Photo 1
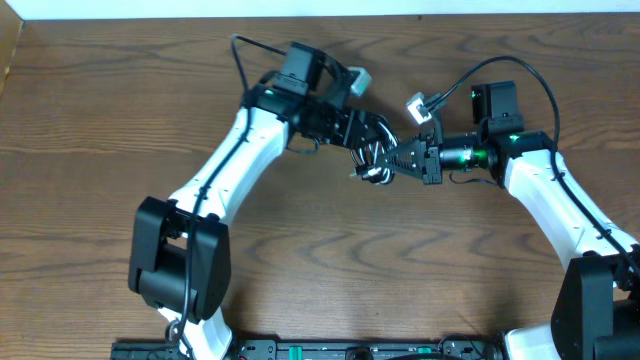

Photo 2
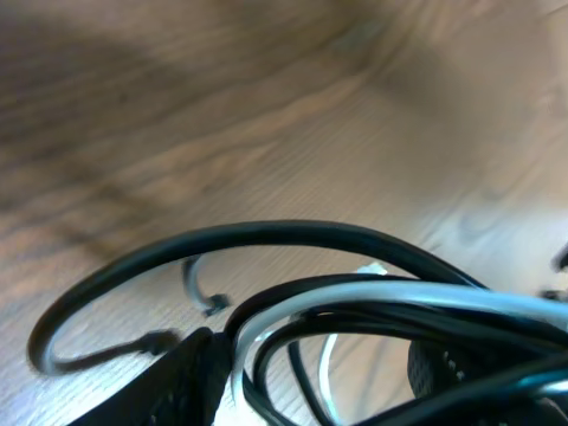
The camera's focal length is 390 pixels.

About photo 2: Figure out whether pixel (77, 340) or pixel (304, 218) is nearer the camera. Pixel (77, 340)
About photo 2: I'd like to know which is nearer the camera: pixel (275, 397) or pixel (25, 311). Pixel (25, 311)
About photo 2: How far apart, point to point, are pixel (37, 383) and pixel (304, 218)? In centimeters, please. 18.5 cm
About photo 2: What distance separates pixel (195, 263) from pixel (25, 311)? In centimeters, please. 8.5 cm
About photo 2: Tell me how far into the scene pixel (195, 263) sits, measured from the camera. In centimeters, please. 24.2 cm
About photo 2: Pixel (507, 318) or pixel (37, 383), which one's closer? Pixel (507, 318)
